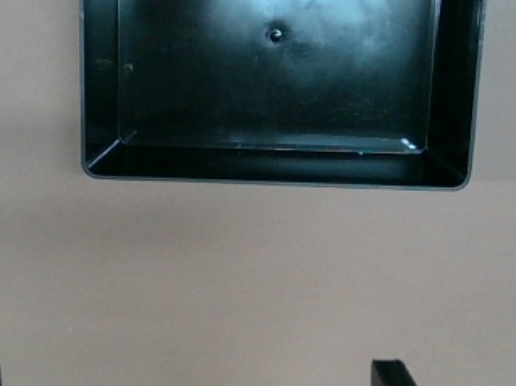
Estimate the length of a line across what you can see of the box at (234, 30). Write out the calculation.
Physical size ≈ 33.6 cm
Edges: (81, 27), (481, 36)
Apparent size = √((481 - 81)² + (36 - 27)²) = 400 px
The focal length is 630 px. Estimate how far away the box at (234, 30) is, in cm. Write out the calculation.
Depth = focal length × physical size / apparent size = 630 × 33.6 / 400 = 52.9 cm
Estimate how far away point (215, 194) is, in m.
0.63
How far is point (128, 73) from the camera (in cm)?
61.3
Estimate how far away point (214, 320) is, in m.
0.65
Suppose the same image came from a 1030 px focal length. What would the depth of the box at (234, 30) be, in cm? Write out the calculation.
Depth = focal length × physical size / apparent size = 1030 × 33.6 / 400 = 86.5 cm
